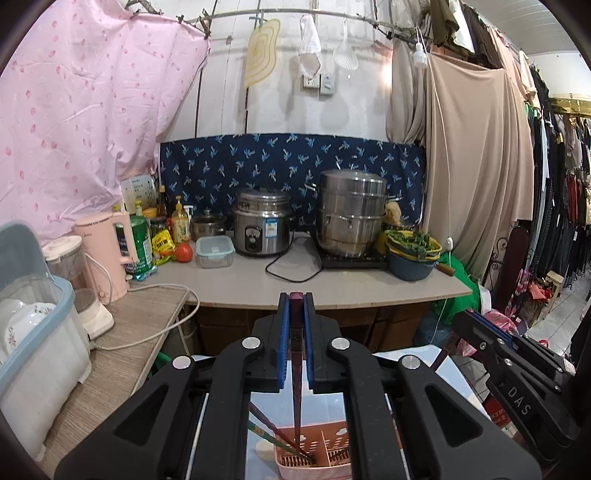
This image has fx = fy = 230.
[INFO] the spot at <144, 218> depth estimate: 659 millimeters.
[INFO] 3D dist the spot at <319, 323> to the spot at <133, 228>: 736 millimeters.
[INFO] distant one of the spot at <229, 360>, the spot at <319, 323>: The spot at <319, 323>.
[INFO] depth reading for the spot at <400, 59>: 883 millimeters.
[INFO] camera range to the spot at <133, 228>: 597 millimeters.
